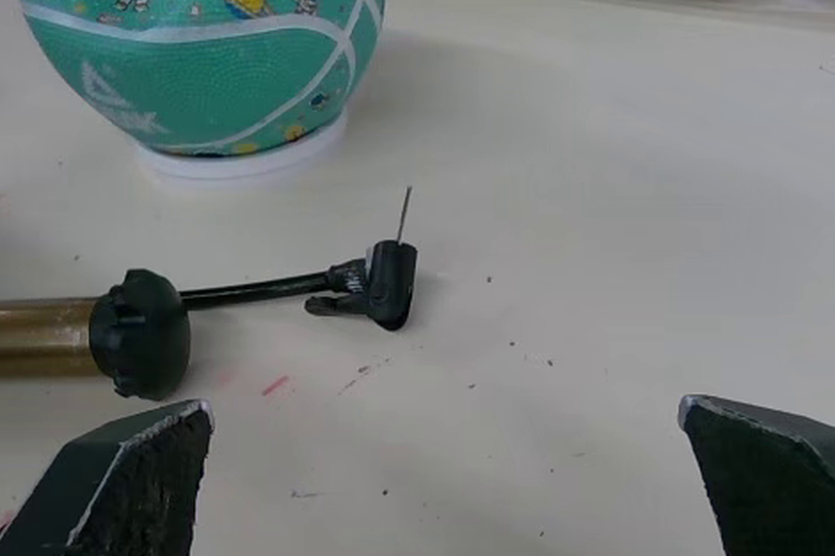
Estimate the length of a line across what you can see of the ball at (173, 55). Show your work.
Actual size ≈ 15.0 cm
Edges: (47, 55), (370, 55)
Size in the image = 370 - 47 = 323 px
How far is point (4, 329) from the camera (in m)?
0.246
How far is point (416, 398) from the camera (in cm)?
23.1
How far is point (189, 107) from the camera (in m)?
0.312
